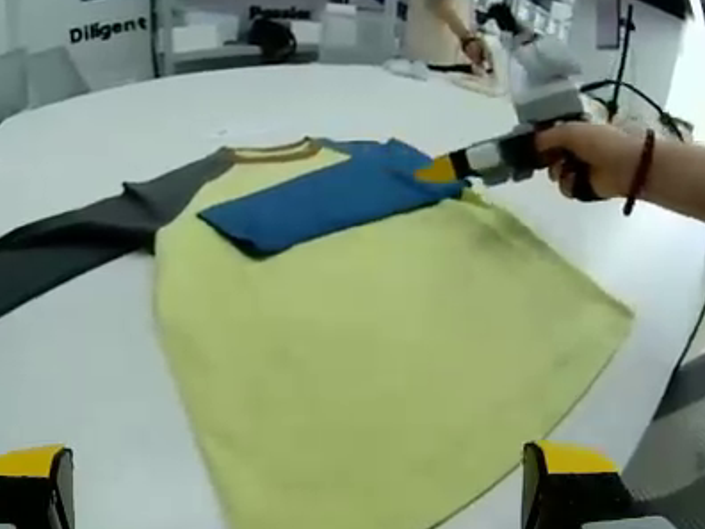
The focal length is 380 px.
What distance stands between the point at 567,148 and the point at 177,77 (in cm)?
98.5

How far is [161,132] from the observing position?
0.499m

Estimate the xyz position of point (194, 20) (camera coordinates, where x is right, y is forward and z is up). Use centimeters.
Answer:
(-87.3, 176.4, 147.6)

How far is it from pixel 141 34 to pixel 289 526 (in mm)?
2750

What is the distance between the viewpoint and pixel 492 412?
0.202 metres

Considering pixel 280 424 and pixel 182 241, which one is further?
pixel 182 241

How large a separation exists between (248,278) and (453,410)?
0.164m

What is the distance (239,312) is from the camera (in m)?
0.237

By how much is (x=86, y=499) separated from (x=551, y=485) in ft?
0.633

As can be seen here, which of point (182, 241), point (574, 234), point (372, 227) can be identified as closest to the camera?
point (182, 241)

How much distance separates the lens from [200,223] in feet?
1.003

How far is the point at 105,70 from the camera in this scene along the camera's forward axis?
185.0cm

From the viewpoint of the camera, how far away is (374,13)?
7.195 feet

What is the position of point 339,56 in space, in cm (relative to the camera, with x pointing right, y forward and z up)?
(-4.6, 212.6, 131.1)

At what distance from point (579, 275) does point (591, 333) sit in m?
0.085

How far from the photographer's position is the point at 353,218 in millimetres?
338

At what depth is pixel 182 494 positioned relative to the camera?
140 mm

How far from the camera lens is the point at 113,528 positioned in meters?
0.115

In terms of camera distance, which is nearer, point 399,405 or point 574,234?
point 399,405

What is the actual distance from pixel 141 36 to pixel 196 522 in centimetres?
273.2

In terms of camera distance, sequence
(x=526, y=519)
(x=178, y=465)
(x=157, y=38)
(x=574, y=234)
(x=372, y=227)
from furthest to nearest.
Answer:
(x=157, y=38), (x=574, y=234), (x=372, y=227), (x=178, y=465), (x=526, y=519)

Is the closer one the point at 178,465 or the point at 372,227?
the point at 178,465

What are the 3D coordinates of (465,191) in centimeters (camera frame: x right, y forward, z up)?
(13.2, 42.0, 8.4)
